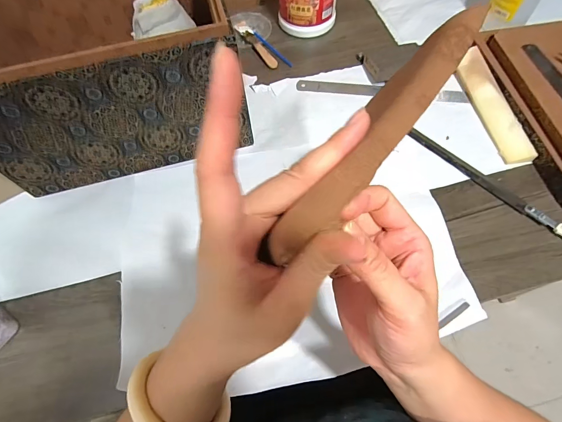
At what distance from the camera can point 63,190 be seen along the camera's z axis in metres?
0.507

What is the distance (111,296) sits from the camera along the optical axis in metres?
0.435

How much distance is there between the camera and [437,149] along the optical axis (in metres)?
0.521

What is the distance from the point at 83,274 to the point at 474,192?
1.909 feet

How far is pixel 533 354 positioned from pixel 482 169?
86.3 cm

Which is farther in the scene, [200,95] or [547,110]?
[547,110]

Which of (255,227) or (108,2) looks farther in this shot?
(108,2)

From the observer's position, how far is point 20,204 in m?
0.501

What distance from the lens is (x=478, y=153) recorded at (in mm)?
517

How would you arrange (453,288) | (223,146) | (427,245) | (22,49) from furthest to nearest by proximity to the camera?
(22,49) > (453,288) > (427,245) > (223,146)

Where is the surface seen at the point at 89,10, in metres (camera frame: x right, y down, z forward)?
(-0.316, -0.330, 0.542)

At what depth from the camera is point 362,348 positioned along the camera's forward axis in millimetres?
233

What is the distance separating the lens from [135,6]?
46.4 cm

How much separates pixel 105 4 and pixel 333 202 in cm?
60.2

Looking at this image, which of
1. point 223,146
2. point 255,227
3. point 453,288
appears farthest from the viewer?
point 453,288

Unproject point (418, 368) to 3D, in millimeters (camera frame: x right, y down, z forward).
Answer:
(88, 100, 210)

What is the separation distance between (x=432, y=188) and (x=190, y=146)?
370mm

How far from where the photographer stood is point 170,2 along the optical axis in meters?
0.455

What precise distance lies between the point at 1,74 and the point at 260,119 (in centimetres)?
33.9

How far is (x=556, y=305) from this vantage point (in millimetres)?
1035

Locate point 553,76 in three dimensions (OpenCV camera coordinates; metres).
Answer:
(0.432, -0.213, 0.523)

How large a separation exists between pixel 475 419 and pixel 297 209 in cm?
22.4

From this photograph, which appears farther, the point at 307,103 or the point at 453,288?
the point at 307,103
